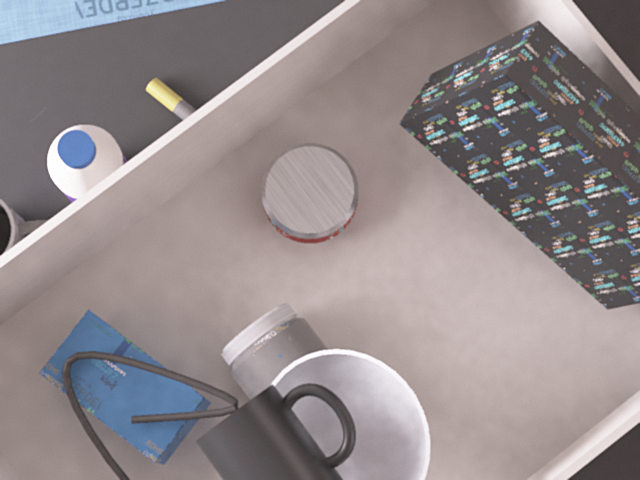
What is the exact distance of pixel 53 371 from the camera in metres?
1.268

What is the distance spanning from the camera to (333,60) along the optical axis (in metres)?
1.333

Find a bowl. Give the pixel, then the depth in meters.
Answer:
(372, 410), 1.234 meters

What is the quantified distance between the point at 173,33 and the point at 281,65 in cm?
19.8

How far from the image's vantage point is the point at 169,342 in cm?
134.5

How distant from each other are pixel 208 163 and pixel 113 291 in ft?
0.461

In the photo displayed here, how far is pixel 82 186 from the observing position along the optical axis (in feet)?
4.113

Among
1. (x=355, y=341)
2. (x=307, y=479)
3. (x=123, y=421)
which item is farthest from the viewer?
(x=355, y=341)

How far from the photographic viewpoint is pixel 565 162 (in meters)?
1.180

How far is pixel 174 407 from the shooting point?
126.2cm

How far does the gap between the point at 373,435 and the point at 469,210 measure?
241 mm

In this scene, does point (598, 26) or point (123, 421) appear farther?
point (598, 26)

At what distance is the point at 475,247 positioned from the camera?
1357mm

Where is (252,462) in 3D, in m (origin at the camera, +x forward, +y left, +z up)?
(1.147, 0.050, -0.166)

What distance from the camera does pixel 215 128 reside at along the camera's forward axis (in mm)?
1263

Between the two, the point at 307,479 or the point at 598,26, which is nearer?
the point at 307,479

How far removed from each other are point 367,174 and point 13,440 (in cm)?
38.8

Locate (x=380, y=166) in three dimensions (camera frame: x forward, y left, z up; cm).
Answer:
(137.0, -5.4, 6.6)
